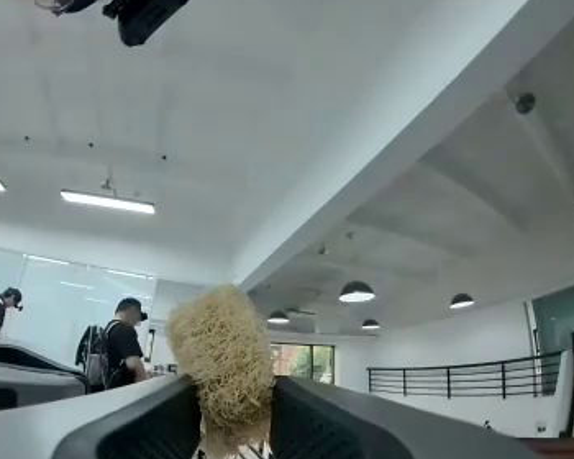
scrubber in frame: Y
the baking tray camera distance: not visible
